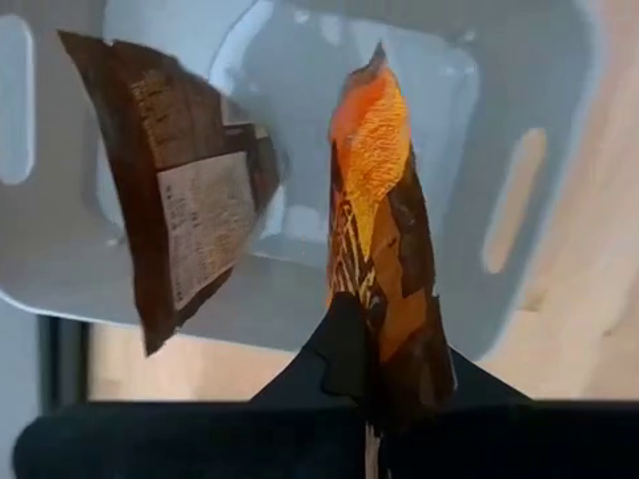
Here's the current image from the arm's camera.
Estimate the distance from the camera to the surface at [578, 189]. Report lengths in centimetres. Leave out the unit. 22.4
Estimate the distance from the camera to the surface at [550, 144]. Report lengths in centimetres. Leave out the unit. 21.7
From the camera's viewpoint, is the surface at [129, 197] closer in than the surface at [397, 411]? No.
